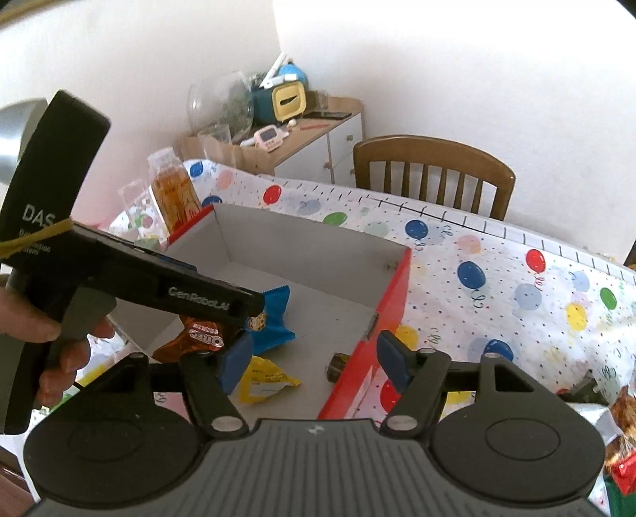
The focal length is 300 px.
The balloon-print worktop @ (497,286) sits 35.1cm from the camera.
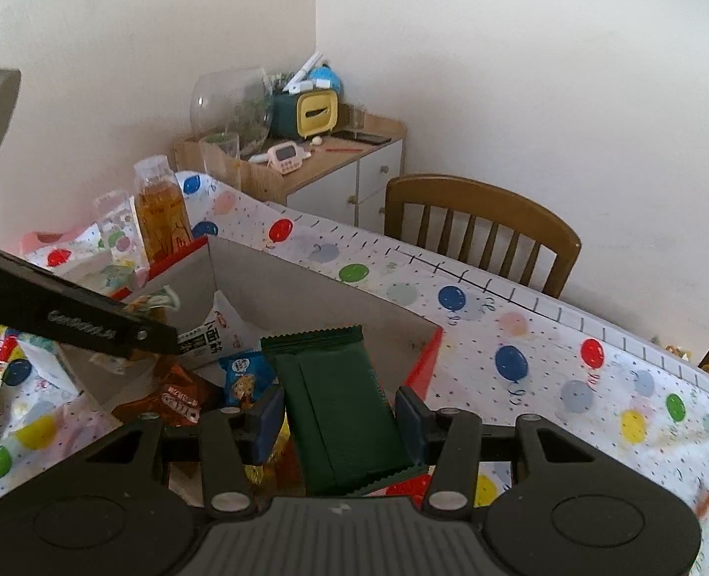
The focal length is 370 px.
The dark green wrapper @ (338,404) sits 13.0cm from the camera.
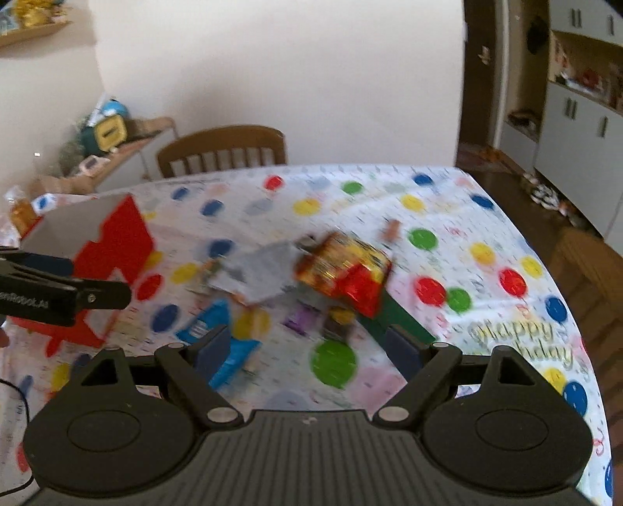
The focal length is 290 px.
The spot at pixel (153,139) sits 97.3cm from the camera.
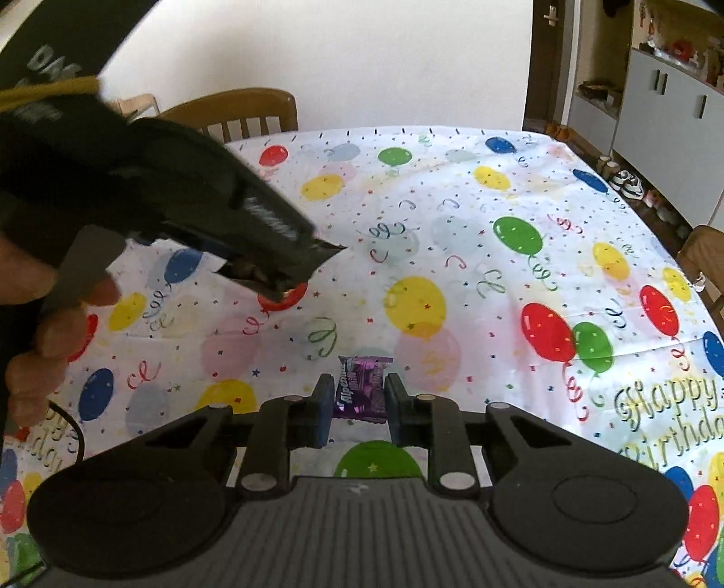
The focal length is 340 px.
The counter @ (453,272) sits 23.7cm from the camera.
